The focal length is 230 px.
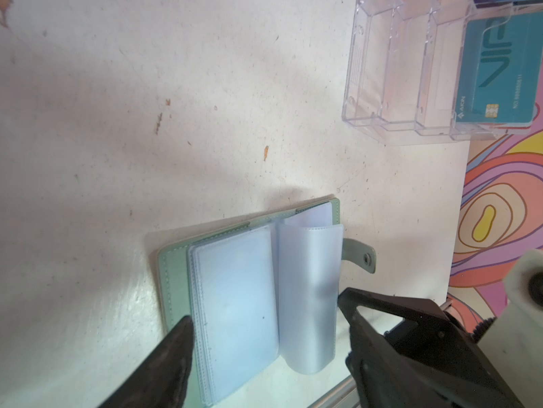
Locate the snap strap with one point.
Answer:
(362, 254)

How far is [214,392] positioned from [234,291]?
0.062 metres

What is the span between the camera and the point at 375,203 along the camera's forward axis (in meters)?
0.273

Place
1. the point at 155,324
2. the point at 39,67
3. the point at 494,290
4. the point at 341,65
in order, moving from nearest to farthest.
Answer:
the point at 39,67 < the point at 155,324 < the point at 341,65 < the point at 494,290

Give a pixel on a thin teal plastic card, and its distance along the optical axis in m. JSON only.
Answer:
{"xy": [501, 67], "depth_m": 0.189}

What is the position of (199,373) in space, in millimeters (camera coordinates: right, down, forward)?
(-45, 98, 143)

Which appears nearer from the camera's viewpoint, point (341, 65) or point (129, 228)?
point (129, 228)

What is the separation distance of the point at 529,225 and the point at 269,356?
0.717 meters

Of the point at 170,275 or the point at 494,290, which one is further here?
the point at 494,290

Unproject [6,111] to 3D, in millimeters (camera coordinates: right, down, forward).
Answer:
(-94, -31, 81)

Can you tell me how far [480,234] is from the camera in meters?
0.603

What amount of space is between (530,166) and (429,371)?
2.289 ft

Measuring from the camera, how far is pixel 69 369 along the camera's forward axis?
0.101 meters

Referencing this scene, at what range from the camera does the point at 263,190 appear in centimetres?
15.9

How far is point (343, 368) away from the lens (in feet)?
0.869

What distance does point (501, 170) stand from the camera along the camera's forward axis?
22.82 inches

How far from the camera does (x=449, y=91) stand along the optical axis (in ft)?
0.673

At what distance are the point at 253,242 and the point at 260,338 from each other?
0.236ft

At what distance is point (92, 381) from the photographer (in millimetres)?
107
